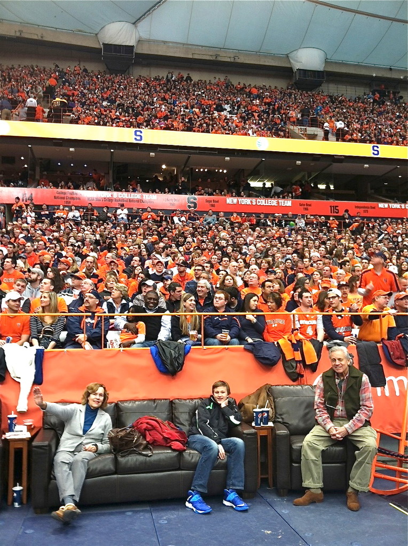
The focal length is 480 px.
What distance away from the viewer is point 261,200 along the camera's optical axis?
2292cm

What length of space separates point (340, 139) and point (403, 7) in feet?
28.2

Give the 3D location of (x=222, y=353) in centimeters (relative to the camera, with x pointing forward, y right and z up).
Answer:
(611, 23, -103)

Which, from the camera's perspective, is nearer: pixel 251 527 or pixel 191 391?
pixel 251 527

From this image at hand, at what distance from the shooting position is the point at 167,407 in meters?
5.57

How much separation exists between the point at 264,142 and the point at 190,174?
5090 mm

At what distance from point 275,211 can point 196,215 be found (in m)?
4.66

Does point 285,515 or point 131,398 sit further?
point 131,398

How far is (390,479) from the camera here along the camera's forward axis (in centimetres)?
477

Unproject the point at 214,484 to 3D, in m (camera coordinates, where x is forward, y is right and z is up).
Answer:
(4.79, 0.10, -2.11)

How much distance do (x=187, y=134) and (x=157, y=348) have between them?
1875 centimetres

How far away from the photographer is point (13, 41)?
27.9 meters

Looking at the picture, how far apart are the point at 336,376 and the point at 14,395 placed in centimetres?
357

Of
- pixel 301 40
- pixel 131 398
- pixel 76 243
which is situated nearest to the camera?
pixel 131 398

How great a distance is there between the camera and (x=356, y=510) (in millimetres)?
4566

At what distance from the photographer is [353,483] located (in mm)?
4672

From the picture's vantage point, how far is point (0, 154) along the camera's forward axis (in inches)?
989

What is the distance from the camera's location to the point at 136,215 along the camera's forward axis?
20047 millimetres

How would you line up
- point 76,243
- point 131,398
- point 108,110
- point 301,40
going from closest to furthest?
point 131,398 < point 76,243 < point 108,110 < point 301,40

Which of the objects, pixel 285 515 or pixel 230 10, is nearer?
pixel 285 515

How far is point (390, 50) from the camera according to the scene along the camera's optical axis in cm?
3123

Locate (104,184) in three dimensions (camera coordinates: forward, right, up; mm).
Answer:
(24938, -5147, 4620)

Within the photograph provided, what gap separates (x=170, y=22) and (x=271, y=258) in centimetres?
2257
